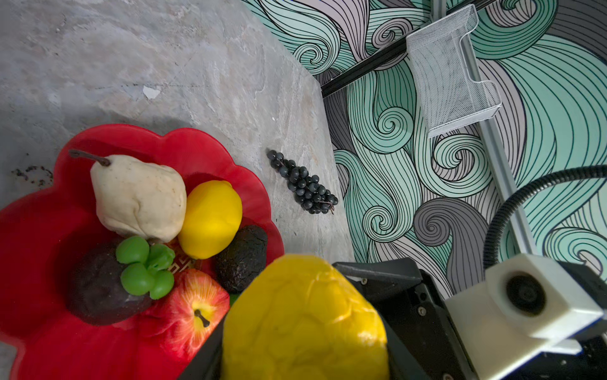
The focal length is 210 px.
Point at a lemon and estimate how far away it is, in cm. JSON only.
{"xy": [304, 329], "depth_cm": 6.3}
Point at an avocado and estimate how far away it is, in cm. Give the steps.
Location: (100, 301)
Edges: (84, 256), (118, 321)
Span in the image = sqrt((118 - 84)^2 + (321 - 256)^2) = 73 px
Real span: about 4.9 cm
Depth = focal length * real span / span in the image = 210 * 4.9 / 73 = 14.1 cm
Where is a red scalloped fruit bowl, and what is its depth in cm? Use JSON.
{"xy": [51, 228], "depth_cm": 14.6}
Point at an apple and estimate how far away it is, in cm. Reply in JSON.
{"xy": [188, 313], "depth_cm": 17.3}
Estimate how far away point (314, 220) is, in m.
0.510
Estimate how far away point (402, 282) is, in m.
0.168
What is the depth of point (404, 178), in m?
0.675
